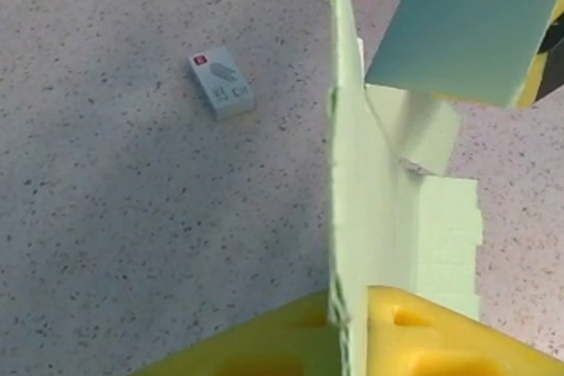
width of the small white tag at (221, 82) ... 3.1 cm
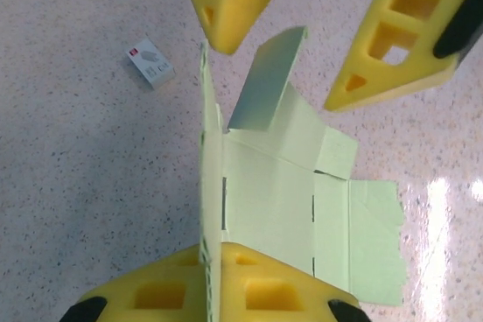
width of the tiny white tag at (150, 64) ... 3.1 cm
